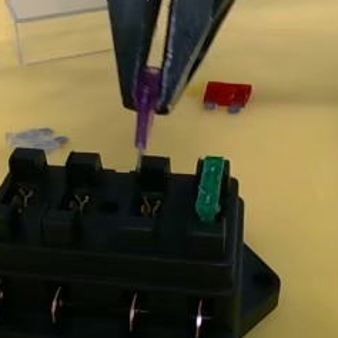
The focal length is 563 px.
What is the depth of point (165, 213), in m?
0.130
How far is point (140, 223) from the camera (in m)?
0.126
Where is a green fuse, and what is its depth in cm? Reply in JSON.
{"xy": [211, 189], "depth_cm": 12.6}
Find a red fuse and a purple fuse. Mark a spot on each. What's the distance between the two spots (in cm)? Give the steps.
Red fuse: pixel (229, 96), depth ≈ 22.6 cm
Purple fuse: pixel (145, 111), depth ≈ 11.8 cm
Difference across the image ≈ 4.7 cm
Depth difference = 22.6 - 11.8 = 10.8 cm
Total distance = √(difference across the image² + depth difference²) = √(4.7² + 10.8²) = 11.8 cm
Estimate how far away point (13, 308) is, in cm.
13.8
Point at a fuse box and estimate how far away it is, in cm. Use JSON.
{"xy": [116, 277], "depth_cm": 12.8}
